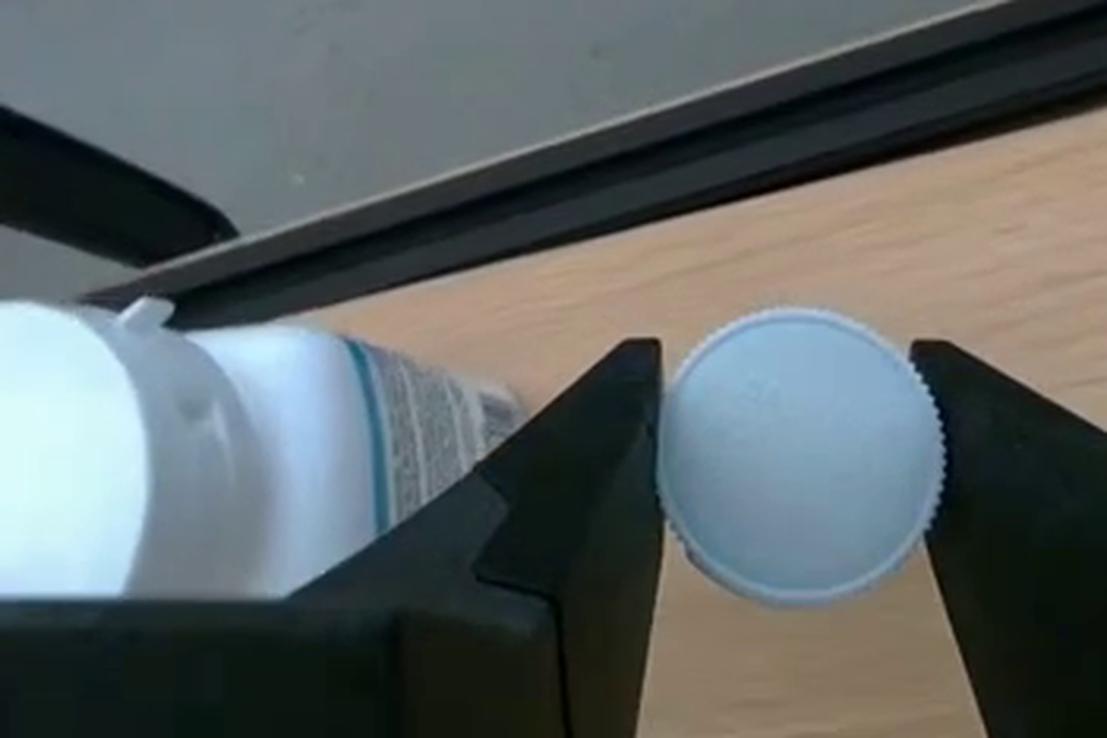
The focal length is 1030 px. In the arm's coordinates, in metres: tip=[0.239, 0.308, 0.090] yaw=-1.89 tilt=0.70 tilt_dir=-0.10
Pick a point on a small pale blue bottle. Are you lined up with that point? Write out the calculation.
Small pale blue bottle: at (796, 452)
Spot straight below the gripper: (780, 397)
Gap right in the image ≈ 0.003 m
Gap up in the image ≈ -0.009 m
Image right, in the arm's axes = (cos(yaw), sin(yaw)) = (cos(-1.89), sin(-1.89)) = (-0.314, -0.949)
Image up, in the arm's axes = (-sin(yaw), cos(yaw)) = (0.949, -0.314)
Move = gap right × image right + gap up × image up = 0.003 × (-0.314, -0.949) + (-0.009) × (0.949, -0.314) = (-0.009, 0.000) m
New position = tip + move = (0.239, 0.308) + (-0.009, 0.000) = (0.230, 0.308) m
Length of the move = √((-0.009)² + 0.000²) = 0.009 m
Lined up (within 0.02 m)? 0.009 < 0.02, so yes
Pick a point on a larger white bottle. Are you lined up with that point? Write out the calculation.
Larger white bottle: at (83, 468)
Spot straight below the gripper: (780, 397)
Gap right in the image ≈ -0.058 m
Gap up in the image ≈ -0.010 m
Image right, in the arm's axes = (cos(yaw), sin(yaw)) = (cos(-1.89), sin(-1.89)) = (-0.314, -0.949)
Image up, in the arm's axes = (-sin(yaw), cos(yaw)) = (0.949, -0.314)
Move = gap right × image right + gap up × image up = -0.058 × (-0.314, -0.949) + (-0.010) × (0.949, -0.314) = (0.009, 0.058) m
New position = tip + move = (0.239, 0.308) + (0.009, 0.058) = (0.248, 0.366) m
Length of the move = √(0.009² + 0.058²) = 0.059 m
Lined up (within 0.02 m)? 0.059 ≥ 0.02, so no
